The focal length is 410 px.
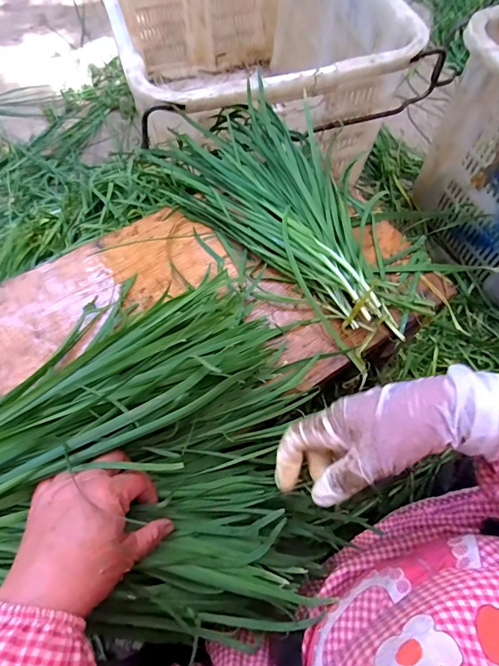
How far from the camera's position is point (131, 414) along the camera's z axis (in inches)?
13.21

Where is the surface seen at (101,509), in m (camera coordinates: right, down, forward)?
(-0.100, 0.119, 0.278)

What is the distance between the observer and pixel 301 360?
43.8 centimetres

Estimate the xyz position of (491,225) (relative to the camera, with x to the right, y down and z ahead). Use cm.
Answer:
(42.3, -18.8, 72.0)

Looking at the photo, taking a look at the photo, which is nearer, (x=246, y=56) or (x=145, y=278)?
(x=145, y=278)

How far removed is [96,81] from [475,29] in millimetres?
849

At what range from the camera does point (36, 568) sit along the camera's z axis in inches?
9.68

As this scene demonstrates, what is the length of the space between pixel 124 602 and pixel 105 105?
1.059 meters

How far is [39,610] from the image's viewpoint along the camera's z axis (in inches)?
8.94

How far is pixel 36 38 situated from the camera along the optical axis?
1.120m

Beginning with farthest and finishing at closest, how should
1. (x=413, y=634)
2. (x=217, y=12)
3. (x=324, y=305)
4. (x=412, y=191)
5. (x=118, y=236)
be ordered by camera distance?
(x=217, y=12)
(x=412, y=191)
(x=118, y=236)
(x=324, y=305)
(x=413, y=634)

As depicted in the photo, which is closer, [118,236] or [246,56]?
[118,236]

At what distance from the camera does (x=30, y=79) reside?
1041mm

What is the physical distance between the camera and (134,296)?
18.58 inches

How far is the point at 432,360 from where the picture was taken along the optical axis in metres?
0.687

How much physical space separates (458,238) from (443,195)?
3.47 inches

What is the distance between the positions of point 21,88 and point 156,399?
3.488 ft

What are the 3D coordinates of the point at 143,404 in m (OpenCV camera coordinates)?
(-0.088, 0.059, 0.341)

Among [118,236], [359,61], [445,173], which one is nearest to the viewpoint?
[118,236]

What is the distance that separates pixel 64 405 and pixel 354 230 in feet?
1.220

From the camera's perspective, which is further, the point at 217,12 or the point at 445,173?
the point at 217,12

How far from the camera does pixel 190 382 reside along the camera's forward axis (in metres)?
0.363

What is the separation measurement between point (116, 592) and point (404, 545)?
0.826ft
